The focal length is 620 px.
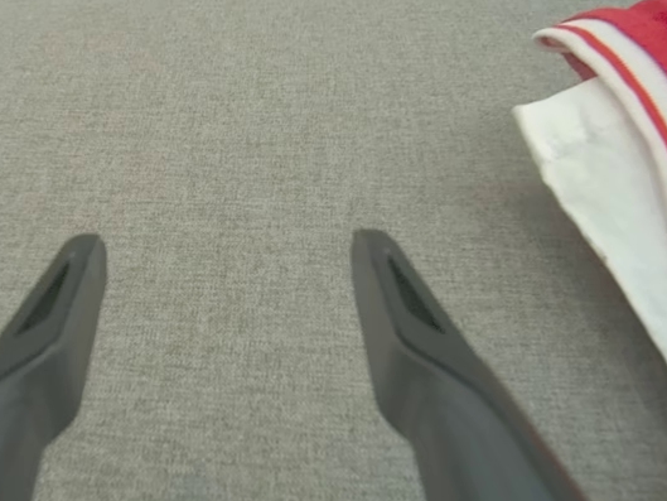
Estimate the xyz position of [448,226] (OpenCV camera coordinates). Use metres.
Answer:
(0.035, -0.008, 0.209)

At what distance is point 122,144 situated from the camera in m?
0.227

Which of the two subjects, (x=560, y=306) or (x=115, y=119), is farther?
(x=115, y=119)

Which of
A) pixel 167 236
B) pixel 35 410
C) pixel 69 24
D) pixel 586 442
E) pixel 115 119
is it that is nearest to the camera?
pixel 35 410

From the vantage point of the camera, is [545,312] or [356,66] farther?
[356,66]

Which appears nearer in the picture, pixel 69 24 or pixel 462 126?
pixel 462 126

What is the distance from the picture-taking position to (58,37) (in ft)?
0.936

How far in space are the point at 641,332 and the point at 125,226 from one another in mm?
153

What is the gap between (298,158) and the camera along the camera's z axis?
0.743 ft

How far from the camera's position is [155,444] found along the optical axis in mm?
156

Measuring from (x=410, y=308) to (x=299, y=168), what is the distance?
134 millimetres

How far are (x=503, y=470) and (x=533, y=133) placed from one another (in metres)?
0.133

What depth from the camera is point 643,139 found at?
0.177m

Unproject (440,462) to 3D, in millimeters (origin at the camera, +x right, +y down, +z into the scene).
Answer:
(12, 25, 79)

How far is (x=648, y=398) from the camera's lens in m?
0.176

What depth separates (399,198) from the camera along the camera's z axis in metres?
0.215

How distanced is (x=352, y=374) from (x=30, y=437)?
0.108 m

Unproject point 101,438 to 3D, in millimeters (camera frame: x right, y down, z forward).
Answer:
(-59, 48, 156)

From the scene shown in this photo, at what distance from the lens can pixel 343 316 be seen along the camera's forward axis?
18.4 cm

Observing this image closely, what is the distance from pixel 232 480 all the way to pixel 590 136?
131mm

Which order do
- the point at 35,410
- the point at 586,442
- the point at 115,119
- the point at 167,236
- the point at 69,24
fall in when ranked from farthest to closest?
the point at 69,24 → the point at 115,119 → the point at 167,236 → the point at 586,442 → the point at 35,410

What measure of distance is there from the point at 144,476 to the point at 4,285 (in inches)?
3.02

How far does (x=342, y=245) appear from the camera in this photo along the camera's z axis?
0.658 ft
